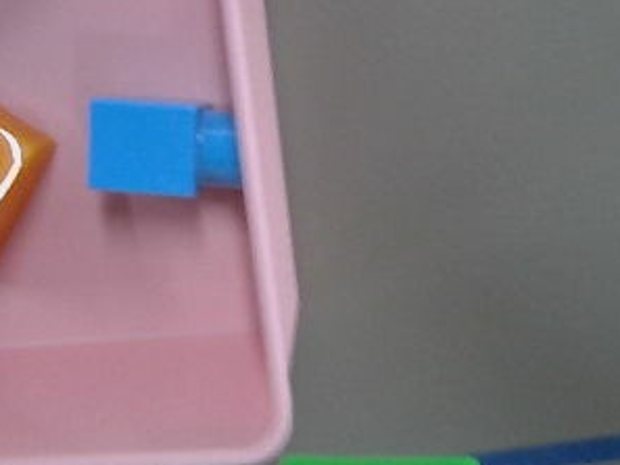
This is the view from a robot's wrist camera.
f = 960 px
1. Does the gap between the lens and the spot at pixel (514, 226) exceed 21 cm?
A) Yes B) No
A)
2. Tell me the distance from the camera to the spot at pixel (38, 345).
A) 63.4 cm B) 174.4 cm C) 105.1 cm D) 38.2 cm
D)
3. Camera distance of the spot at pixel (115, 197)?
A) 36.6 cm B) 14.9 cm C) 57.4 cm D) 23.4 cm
A)
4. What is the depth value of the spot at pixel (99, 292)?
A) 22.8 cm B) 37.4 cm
B)
